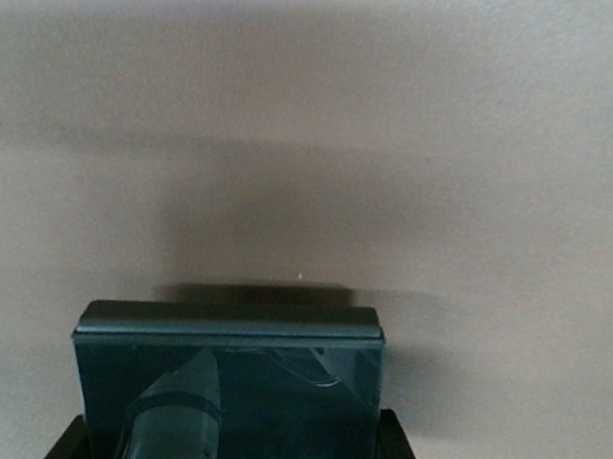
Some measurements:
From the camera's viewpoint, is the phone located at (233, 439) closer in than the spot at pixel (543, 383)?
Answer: Yep
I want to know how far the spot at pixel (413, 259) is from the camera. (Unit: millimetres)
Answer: 146mm
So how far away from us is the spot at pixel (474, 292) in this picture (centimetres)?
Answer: 14.9cm
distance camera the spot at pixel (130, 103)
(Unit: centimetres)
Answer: 13.1cm
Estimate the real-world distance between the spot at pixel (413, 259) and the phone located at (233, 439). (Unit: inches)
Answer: 2.5in
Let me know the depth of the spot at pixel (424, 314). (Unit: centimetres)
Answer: 15.2cm
